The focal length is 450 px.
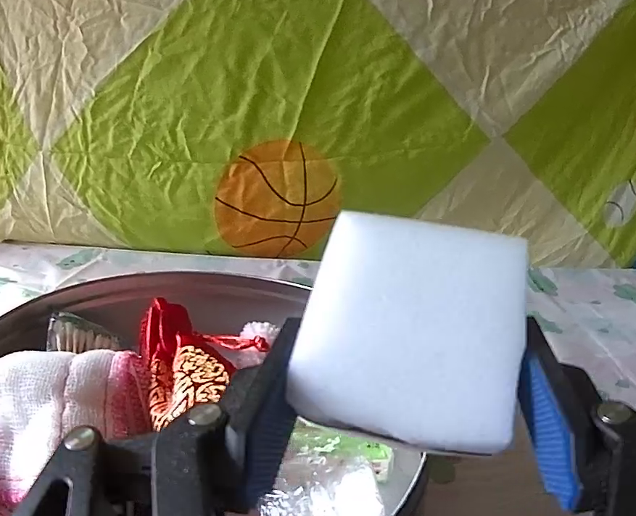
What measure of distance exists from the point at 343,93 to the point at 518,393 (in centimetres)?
41.2

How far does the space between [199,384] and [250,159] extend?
334mm

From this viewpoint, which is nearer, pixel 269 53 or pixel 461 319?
pixel 461 319

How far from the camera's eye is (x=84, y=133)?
47.5cm

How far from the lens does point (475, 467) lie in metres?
0.225

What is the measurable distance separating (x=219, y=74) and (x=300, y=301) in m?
0.282

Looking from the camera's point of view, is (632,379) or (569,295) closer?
(632,379)

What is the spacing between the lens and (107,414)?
7.23 inches

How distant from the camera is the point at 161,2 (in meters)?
0.420

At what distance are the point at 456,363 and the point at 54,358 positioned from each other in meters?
0.195

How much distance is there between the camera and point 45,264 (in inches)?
19.73

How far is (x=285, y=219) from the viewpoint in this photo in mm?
515

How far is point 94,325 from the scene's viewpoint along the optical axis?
0.276m

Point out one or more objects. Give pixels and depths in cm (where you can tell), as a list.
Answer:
- red pouch (183, 365): 20.4 cm
- white foam sponge (415, 329): 10.0 cm
- pink towel (24, 409)

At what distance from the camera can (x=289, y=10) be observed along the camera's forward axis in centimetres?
42.2

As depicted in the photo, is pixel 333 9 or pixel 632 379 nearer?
pixel 632 379

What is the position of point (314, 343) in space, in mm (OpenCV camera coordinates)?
(-1, 20, 102)

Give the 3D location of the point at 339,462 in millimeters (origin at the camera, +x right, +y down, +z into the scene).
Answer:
(6, 92, 187)
